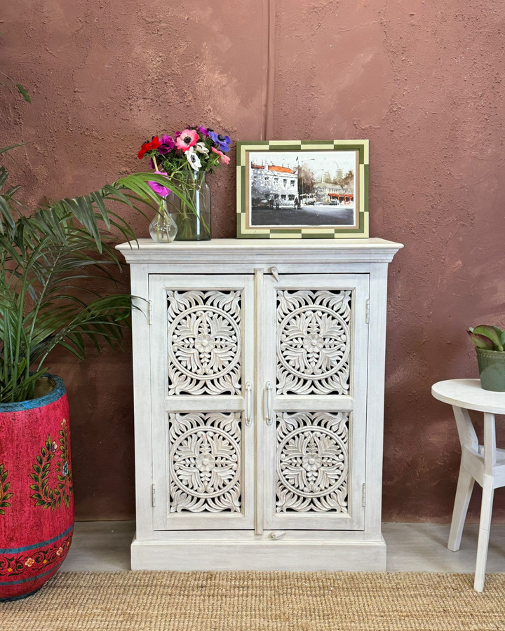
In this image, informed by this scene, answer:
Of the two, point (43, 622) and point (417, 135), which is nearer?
point (43, 622)

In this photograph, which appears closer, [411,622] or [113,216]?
[411,622]

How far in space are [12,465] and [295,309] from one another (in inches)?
43.8

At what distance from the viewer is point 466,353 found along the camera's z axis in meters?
2.62

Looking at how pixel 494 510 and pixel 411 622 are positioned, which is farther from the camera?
pixel 494 510

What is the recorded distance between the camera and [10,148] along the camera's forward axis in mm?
2014

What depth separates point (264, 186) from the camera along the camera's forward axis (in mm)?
2475

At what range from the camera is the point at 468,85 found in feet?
8.11

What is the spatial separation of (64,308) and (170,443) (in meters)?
0.74

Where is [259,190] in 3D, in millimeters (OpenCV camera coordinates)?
(27, -516, 2473)

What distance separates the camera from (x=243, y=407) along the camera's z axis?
7.36ft

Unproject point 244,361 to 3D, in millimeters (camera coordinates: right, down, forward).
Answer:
(-30, 171, 2229)

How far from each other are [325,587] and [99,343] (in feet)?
4.39

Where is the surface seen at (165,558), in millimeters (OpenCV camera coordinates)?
(-331, 929, 2293)

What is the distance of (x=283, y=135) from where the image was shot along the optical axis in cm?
249

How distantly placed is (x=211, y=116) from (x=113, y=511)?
1777mm

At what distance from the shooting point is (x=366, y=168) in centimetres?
247

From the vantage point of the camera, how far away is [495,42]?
96.5 inches

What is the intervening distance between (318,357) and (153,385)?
63 cm

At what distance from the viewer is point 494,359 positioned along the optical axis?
2217 millimetres

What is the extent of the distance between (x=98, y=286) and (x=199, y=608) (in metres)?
1.33
